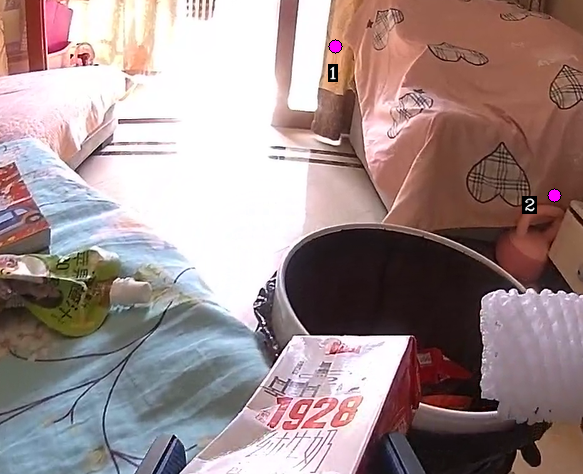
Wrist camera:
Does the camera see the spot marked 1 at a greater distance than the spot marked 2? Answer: Yes
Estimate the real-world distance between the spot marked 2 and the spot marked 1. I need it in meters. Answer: Around 1.18 m
